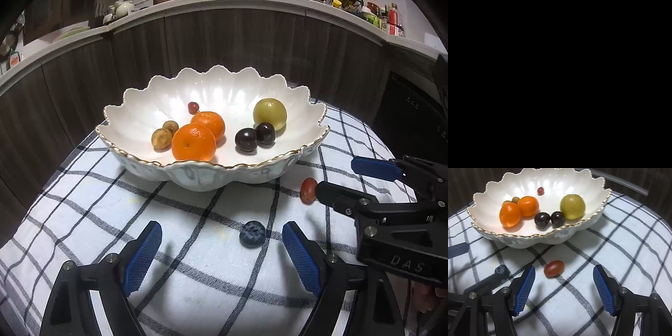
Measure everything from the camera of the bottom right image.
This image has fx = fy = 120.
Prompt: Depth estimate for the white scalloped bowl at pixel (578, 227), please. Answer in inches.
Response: About 5.5 inches.

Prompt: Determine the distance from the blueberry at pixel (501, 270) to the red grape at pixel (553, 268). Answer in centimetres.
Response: About 7.4 centimetres.

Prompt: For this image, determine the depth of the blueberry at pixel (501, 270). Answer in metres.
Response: About 0.144 metres.

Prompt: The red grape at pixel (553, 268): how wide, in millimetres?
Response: About 29 millimetres.

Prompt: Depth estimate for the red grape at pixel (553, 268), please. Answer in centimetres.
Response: About 14.9 centimetres.

